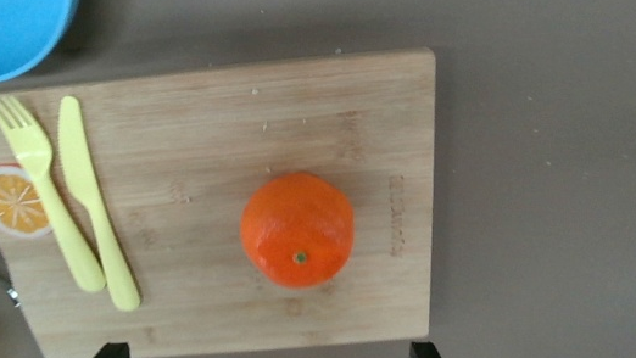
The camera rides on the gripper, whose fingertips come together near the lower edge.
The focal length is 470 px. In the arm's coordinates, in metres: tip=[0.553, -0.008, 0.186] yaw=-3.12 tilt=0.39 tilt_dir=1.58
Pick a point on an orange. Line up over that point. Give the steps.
Orange: pixel (299, 217)
Where the gripper would land: (286, 148)
Error right in the image ≈ 0.009 m
Error up in the image ≈ -0.023 m
Image right, in the arm's axes = (cos(yaw), sin(yaw)) = (cos(-3.12), sin(-3.12)) = (-1.000, -0.022)
Image up, in the arm's axes = (-sin(yaw), cos(yaw)) = (0.022, -1.000)
Move = error right × image right + error up × image up = 0.009 × (-1.000, -0.022) + (-0.023) × (0.022, -1.000) = (-0.010, 0.023) m
Goal = tip + move = (0.553, -0.008) + (-0.010, 0.023) = (0.543, 0.015) m
Length of the move = √((-0.010)² + 0.023²) = 0.025 m
Already lined up (within 0.02 m)? 0.025 ≥ 0.02, so no
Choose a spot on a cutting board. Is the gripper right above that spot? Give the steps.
Cutting board: pixel (184, 144)
Where the gripper would land: (286, 148)
Error right in the image ≈ -0.068 m
Error up in the image ≈ 0.004 m
Image right, in the arm's axes = (cos(yaw), sin(yaw)) = (cos(-3.12), sin(-3.12)) = (-1.000, -0.022)
Image up, in the arm's axes = (-sin(yaw), cos(yaw)) = (0.022, -1.000)
Move = error right × image right + error up × image up = -0.068 × (-1.000, -0.022) + 0.004 × (0.022, -1.000) = (0.068, -0.003) m
Goal = tip + move = (0.553, -0.008) + (0.068, -0.003) = (0.621, -0.011) m
Length of the move = √(0.068² + (-0.003)²) = 0.068 m
Lined up (within 0.02 m)? 0.068 ≥ 0.02, so no
